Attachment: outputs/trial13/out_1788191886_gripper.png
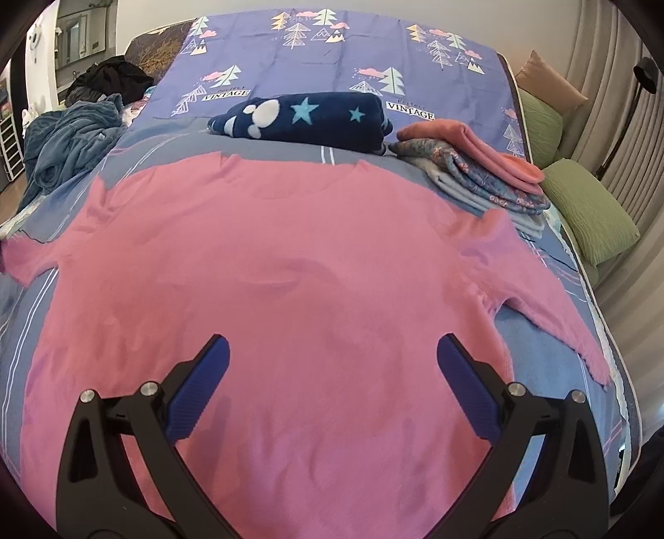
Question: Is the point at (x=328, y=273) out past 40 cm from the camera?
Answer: No

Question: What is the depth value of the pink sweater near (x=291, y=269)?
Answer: 18.8 cm

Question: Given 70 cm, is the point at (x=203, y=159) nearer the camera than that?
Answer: Yes

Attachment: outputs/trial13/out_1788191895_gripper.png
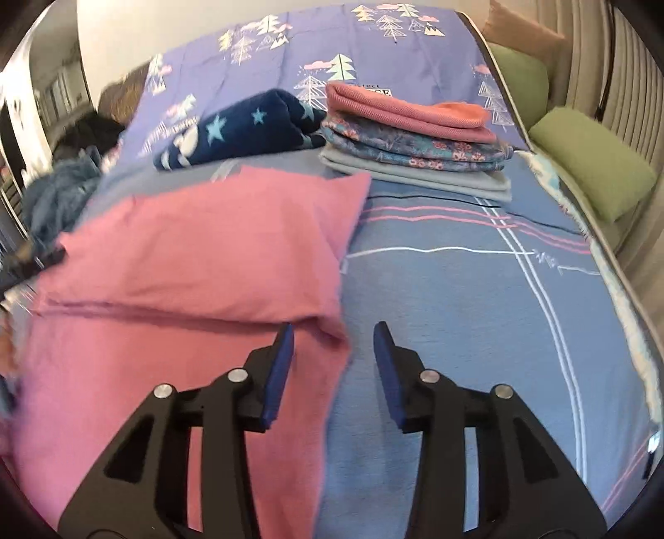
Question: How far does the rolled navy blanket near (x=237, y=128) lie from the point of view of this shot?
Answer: 35.2 cm

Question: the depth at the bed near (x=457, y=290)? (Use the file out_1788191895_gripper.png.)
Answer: 15.8 cm

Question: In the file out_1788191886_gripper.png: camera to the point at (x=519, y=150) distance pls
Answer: 71.4 cm

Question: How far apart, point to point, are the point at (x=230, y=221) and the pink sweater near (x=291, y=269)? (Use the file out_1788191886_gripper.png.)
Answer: 7.9 cm

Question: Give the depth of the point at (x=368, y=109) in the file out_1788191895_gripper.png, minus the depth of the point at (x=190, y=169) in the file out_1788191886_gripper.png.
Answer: -5.4 cm

